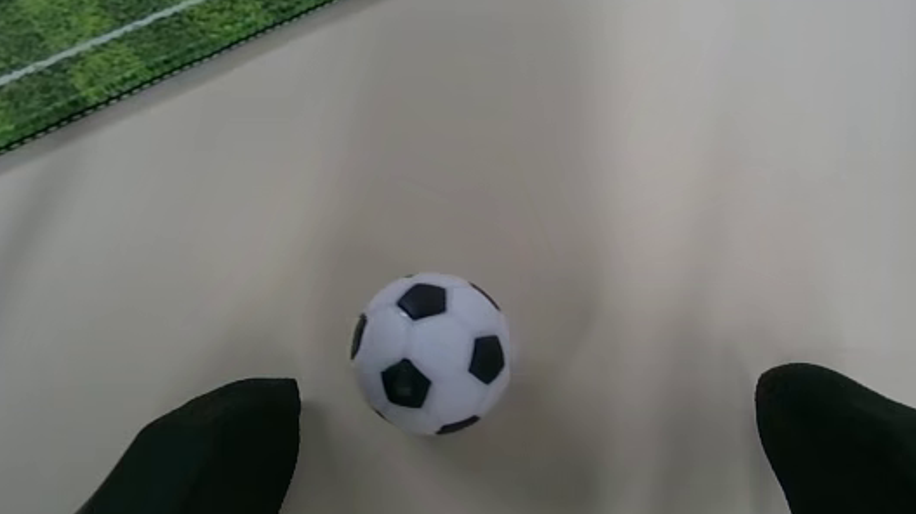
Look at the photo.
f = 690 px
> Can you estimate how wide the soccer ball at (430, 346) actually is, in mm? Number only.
20
